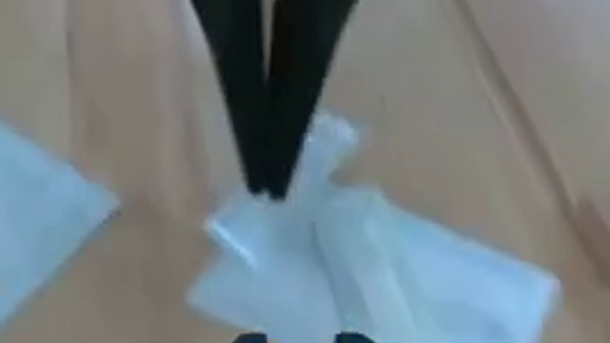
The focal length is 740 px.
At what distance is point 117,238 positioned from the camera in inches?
8.51

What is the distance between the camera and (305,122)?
0.182m

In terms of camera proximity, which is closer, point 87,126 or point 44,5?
point 87,126

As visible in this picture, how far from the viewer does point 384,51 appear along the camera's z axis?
264mm

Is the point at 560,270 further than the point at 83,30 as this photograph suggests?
No

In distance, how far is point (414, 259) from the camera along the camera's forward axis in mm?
213

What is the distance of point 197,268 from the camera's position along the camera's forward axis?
210 mm

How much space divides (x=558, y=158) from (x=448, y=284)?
58 mm

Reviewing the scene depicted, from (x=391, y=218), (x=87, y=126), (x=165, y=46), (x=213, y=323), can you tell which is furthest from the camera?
(x=165, y=46)

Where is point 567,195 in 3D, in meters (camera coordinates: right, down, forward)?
(0.077, 0.008, 0.227)

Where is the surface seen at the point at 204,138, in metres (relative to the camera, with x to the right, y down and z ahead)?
(-0.033, -0.010, 0.240)

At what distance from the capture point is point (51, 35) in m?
0.270

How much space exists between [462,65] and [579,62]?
38 mm

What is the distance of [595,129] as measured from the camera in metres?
0.243

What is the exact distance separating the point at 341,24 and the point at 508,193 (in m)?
0.084

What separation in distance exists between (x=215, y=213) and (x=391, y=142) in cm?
6.0

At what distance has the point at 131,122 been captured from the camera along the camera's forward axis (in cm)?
24.4

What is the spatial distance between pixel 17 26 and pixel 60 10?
0.017m

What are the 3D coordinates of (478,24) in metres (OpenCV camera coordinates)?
(0.060, -0.051, 0.273)

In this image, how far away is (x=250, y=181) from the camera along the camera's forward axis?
0.607ft

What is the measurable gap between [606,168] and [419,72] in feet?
0.219

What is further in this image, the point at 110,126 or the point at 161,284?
the point at 110,126

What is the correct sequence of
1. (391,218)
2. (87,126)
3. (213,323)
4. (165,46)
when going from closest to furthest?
1. (213,323)
2. (391,218)
3. (87,126)
4. (165,46)
